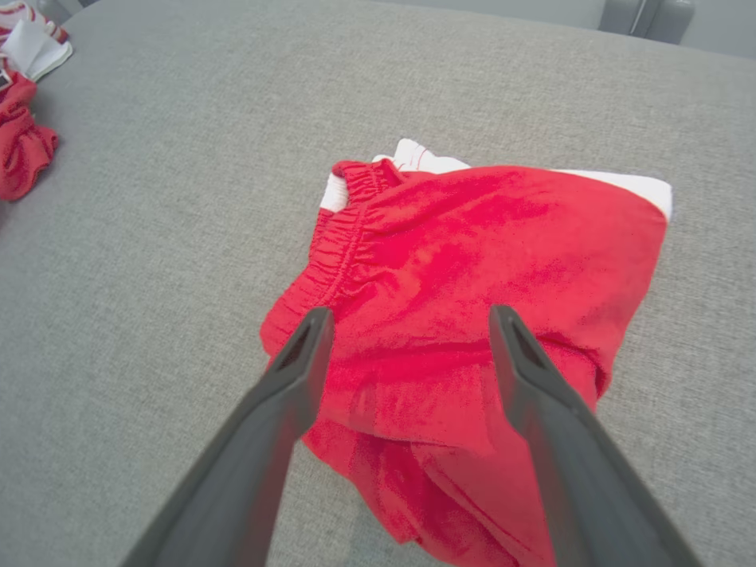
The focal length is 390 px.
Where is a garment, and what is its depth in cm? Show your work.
Pixel: (440, 245)
Opposite edges: (382, 524), (501, 166)
Size in the image = √((501 − 382)² + (524 − 166)²) = 377 px
Real size ≈ 16.0 cm
Depth = focal length × real size / size in the image = 390 × 16.0 / 377 = 16.6 cm
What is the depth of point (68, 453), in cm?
22.1
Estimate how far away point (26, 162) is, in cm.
28.4
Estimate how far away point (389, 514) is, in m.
0.154
